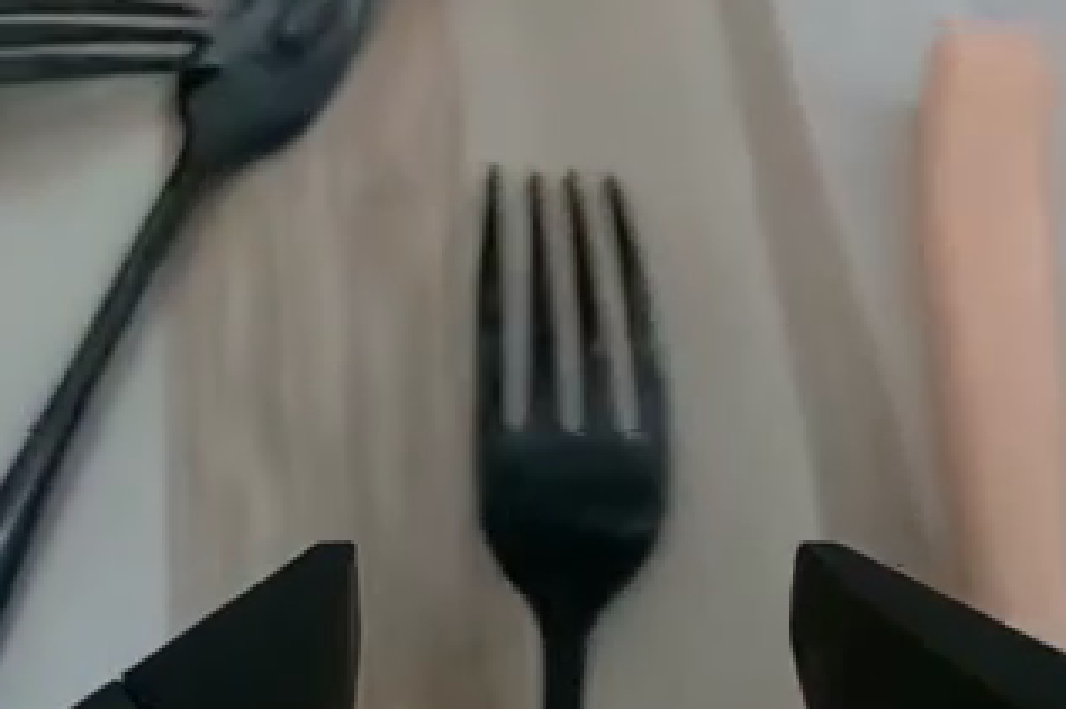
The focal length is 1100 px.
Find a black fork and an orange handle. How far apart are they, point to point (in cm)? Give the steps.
Black fork: pixel (565, 514), depth ≈ 13.9 cm
Orange handle: pixel (1000, 322), depth ≈ 15.8 cm
Gap across the image ≈ 7.0 cm
Depth gap = 15.8 − 13.9 = 1.9 cm
Total distance = √(gap across the image² + depth gap²) = √(7.0² + 1.9²) = 7.3 cm
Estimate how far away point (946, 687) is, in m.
0.077
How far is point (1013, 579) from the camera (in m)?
0.149
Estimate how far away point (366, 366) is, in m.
0.152
